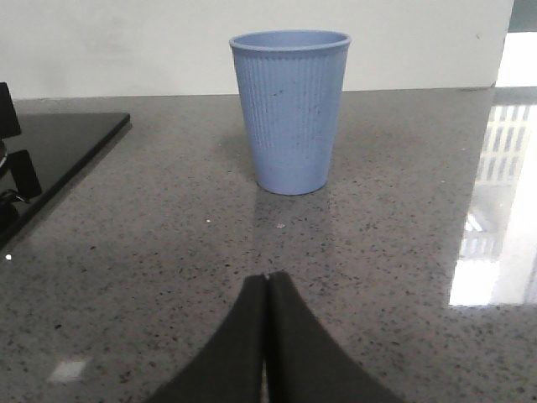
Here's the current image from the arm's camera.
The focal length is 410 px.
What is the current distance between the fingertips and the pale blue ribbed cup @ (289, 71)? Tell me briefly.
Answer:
17.0 centimetres.
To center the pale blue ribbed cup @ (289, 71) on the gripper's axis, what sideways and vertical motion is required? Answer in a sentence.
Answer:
The gripper should go 1.3 centimetres right and 5.2 centimetres up.
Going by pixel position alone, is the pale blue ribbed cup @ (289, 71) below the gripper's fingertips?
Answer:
No.
